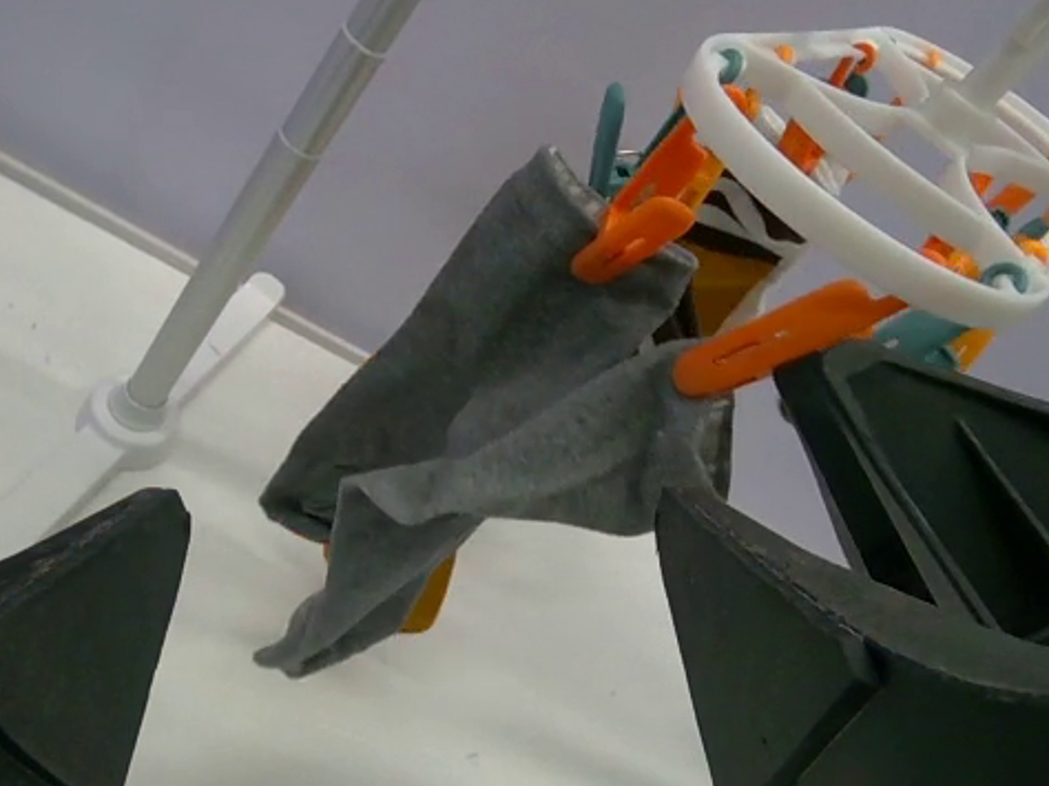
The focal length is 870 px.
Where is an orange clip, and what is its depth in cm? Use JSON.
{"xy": [837, 311], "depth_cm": 23.4}
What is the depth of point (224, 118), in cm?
61.9
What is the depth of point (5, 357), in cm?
53.7
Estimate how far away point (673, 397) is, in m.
0.264
